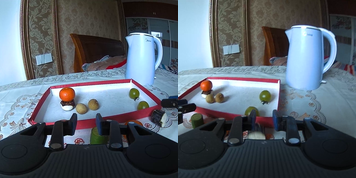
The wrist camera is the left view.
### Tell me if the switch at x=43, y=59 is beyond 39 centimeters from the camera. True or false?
True.

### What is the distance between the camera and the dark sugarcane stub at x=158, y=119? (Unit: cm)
16.7

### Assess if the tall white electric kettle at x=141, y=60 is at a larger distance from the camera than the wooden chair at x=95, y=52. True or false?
False.

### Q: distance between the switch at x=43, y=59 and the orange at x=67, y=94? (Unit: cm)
79.3

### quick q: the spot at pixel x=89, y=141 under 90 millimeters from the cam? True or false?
False.

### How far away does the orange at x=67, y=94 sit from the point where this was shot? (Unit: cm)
25.9

